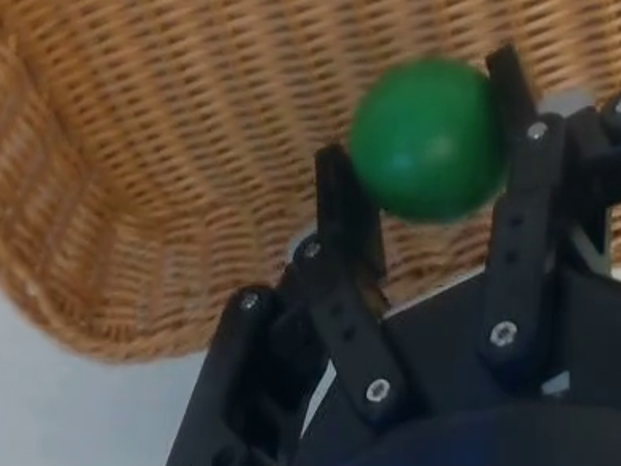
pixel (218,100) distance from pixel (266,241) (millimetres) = 61
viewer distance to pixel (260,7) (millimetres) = 349
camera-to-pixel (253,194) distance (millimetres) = 401
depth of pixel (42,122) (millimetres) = 377
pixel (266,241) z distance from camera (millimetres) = 396
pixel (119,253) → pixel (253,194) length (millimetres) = 62
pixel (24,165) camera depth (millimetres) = 370
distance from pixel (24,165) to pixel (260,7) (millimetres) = 107
